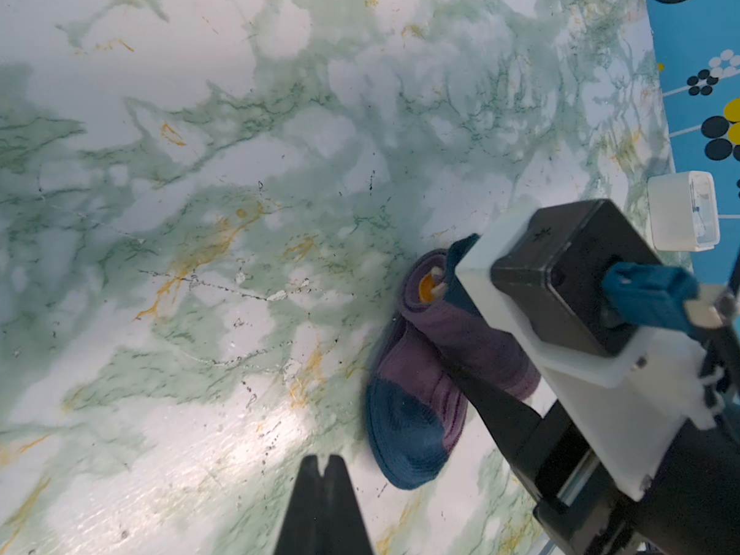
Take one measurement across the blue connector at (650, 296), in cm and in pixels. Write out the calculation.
Real span: about 1.5 cm
Edges: (645, 325), (657, 264)
Span in the image = sqrt((657 - 645)^2 + (325 - 264)^2) = 62 px
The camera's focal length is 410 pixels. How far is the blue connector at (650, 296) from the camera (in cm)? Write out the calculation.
Distance from the camera = focal length * real span / span in the image = 410 * 1.5 / 62 = 9.9 cm
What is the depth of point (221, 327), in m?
0.191
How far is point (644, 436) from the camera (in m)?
0.135
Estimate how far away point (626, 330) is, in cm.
11.0
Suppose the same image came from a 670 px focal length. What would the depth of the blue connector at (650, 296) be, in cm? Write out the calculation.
Distance from the camera = focal length * real span / span in the image = 670 * 1.5 / 62 = 16.2 cm
